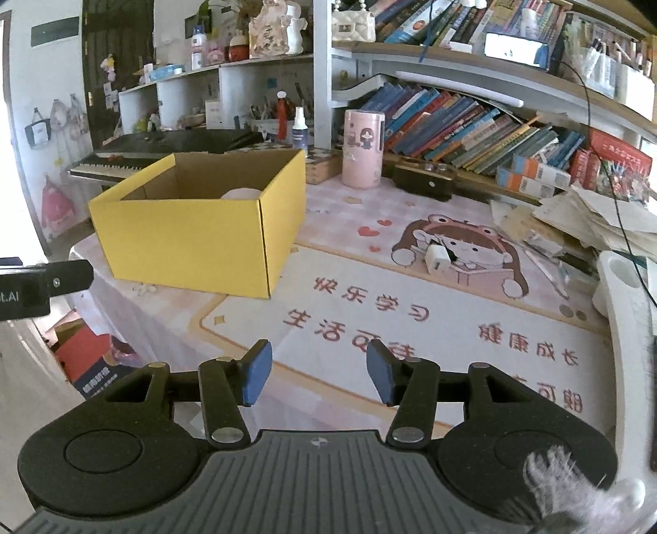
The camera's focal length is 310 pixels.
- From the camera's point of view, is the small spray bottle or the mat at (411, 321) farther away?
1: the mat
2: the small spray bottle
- 2
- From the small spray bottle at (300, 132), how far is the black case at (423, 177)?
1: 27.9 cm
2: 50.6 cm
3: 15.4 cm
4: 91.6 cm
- 1
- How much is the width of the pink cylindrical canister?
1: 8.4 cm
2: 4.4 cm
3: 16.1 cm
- 1
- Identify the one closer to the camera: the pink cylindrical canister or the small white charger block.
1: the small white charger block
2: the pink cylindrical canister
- 1
